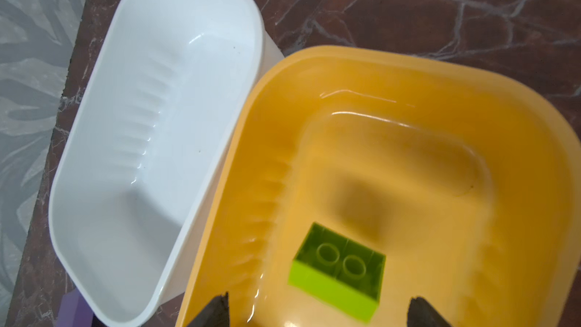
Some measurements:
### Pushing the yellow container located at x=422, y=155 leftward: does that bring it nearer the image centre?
yes

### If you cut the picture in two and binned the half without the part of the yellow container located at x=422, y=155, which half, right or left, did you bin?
left

